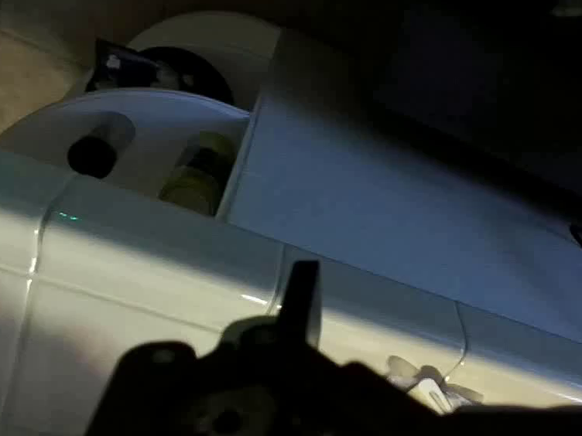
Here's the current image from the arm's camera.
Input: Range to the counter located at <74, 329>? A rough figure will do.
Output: 17 inches.
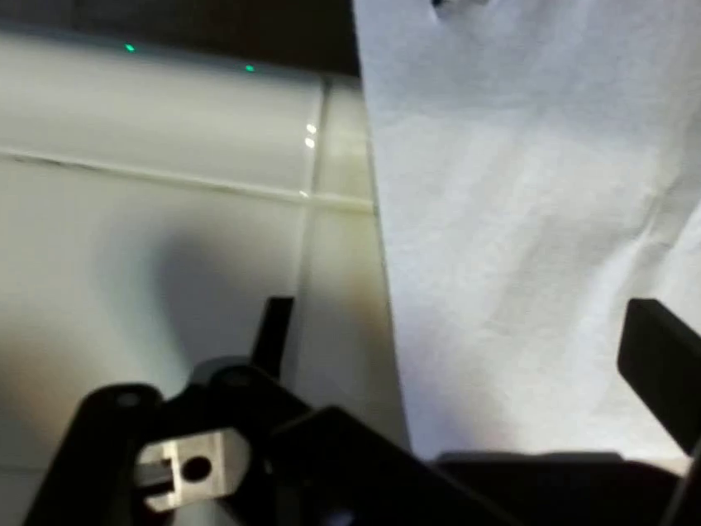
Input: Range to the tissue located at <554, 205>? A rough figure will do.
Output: 11 inches.
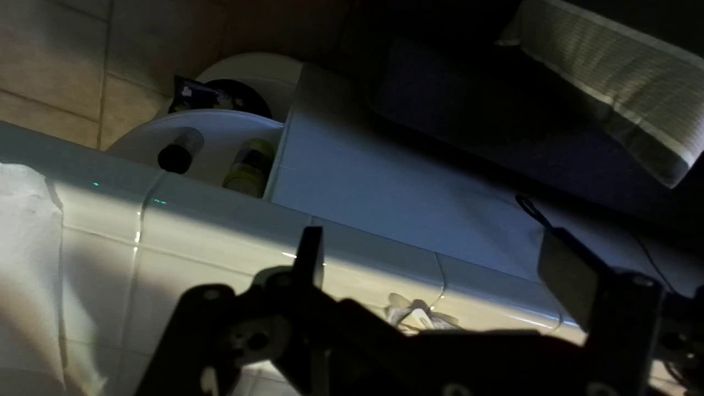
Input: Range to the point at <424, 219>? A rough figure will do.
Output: 22 inches.
